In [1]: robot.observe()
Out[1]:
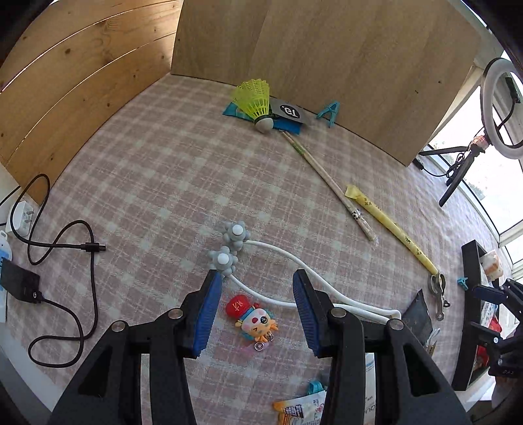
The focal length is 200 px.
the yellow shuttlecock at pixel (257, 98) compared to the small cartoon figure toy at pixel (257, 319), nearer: small cartoon figure toy
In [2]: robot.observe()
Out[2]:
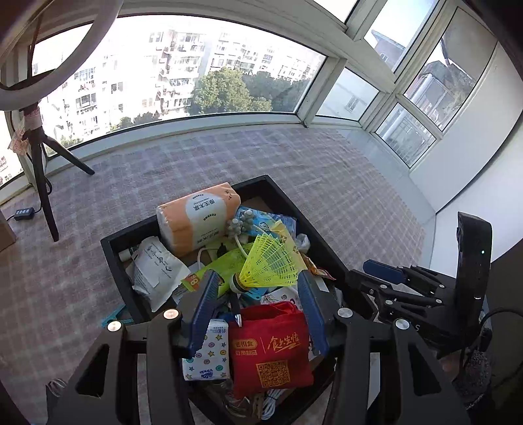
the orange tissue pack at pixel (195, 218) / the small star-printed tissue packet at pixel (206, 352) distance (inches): 6
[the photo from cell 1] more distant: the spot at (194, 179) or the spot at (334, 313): spot at (194, 179)
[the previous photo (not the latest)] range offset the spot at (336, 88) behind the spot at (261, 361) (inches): 5
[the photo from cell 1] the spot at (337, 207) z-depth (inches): 9
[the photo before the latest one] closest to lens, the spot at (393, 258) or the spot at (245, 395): spot at (245, 395)
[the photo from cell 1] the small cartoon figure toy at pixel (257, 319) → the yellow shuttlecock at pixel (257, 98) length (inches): 11
